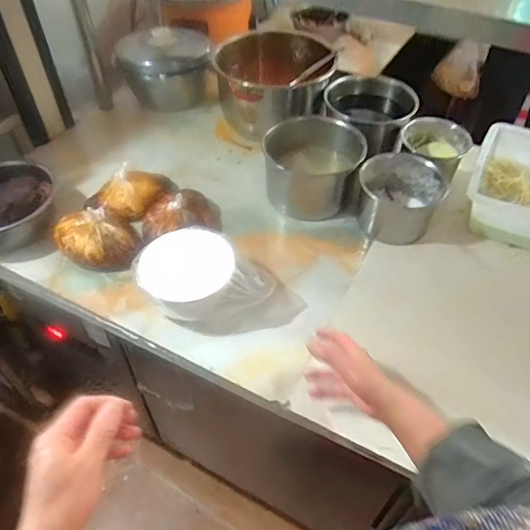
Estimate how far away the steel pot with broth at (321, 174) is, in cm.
95.8
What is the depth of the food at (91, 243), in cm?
87.8
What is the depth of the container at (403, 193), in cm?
92.2
